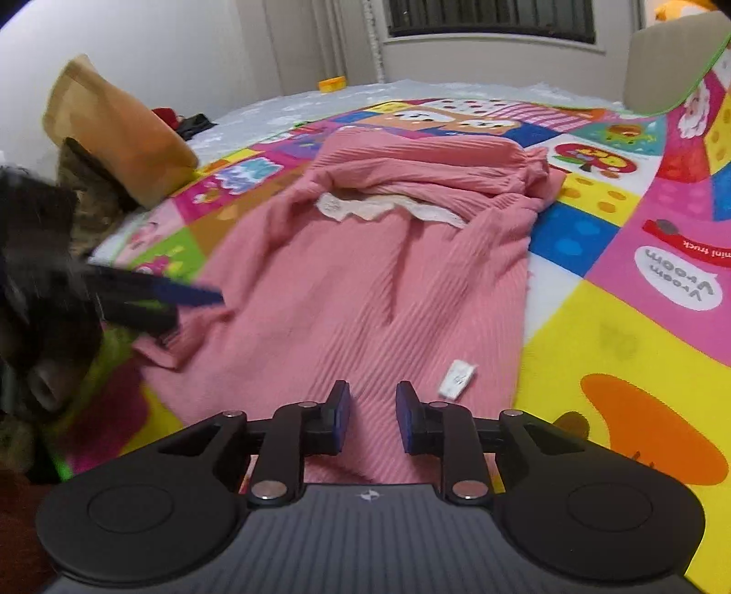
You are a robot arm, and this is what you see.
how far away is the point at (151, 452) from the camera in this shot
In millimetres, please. around 59 millimetres
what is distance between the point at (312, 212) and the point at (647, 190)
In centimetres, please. around 39.1 centimetres
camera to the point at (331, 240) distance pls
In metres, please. around 0.265 metres
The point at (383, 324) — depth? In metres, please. around 0.178 metres
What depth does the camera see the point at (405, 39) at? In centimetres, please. around 186.2 centimetres
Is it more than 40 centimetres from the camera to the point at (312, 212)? no
